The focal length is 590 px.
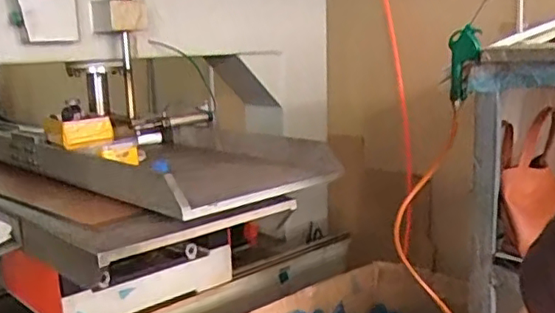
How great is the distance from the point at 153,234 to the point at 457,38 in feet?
2.18

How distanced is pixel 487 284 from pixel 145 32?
4.288 ft

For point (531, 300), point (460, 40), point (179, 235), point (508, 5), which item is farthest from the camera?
point (508, 5)

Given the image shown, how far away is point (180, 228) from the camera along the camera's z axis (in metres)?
1.17

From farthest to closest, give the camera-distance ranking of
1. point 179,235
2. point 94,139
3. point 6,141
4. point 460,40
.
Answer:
1. point 6,141
2. point 94,139
3. point 179,235
4. point 460,40

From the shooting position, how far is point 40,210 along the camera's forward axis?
1.36 metres

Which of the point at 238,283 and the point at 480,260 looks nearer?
the point at 480,260

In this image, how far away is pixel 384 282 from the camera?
1658mm

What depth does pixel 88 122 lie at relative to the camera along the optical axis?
5.438ft

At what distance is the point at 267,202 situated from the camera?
4.361 ft

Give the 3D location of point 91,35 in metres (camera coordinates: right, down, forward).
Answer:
(-0.557, -0.362, 1.770)

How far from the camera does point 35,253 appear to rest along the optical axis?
1269 millimetres

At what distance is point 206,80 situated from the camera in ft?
7.82

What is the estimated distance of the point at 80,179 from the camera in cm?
148.3

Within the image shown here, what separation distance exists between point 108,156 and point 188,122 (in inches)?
16.66

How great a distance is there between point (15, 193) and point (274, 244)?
3.746 ft

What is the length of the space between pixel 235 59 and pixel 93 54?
2.158 ft

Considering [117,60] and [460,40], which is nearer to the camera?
[460,40]

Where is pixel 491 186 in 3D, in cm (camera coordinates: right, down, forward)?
(36.3, 5.1, 100.2)

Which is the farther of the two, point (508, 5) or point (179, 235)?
point (508, 5)

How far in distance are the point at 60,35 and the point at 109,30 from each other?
0.523 ft

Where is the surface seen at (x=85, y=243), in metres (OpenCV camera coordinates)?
(-0.370, 0.167, 1.140)

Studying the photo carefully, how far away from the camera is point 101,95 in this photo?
2053 millimetres
